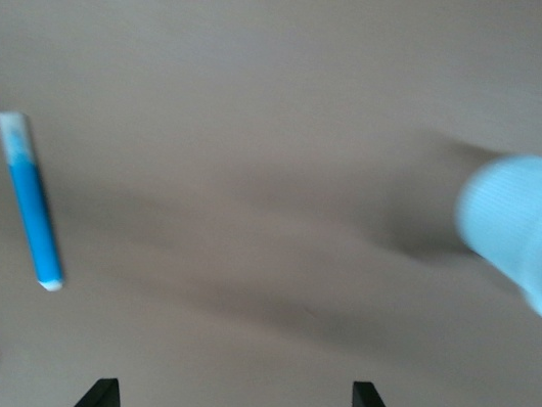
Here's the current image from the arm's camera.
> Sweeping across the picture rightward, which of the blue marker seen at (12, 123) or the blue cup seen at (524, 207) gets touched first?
the blue marker
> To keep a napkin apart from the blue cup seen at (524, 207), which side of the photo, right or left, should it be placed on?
left
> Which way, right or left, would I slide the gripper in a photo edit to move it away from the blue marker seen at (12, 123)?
right
